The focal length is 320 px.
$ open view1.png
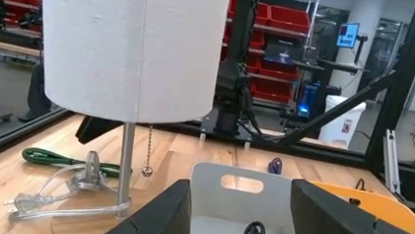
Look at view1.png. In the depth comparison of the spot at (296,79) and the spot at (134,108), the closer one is the spot at (134,108).
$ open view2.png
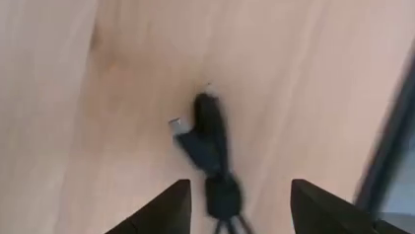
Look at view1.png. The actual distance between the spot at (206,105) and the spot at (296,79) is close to 163 inches.
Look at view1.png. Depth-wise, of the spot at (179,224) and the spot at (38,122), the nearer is the spot at (179,224).
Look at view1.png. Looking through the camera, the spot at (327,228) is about 3 inches away.
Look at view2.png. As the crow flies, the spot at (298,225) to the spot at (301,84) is 3 inches.
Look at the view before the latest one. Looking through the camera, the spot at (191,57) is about 10 inches away.
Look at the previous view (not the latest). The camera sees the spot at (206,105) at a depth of 11 inches.
